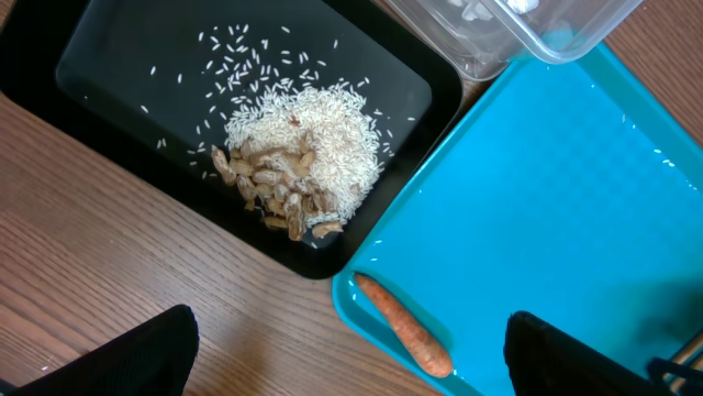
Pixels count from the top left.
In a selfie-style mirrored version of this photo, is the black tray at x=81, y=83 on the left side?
No.
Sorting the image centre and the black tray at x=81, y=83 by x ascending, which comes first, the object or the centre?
The object.
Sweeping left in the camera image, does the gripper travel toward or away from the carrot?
Away from.
